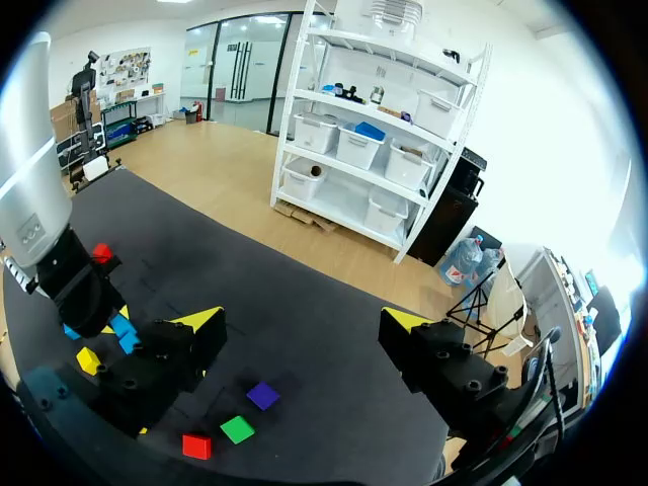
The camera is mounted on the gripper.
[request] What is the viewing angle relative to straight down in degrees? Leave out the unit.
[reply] 50
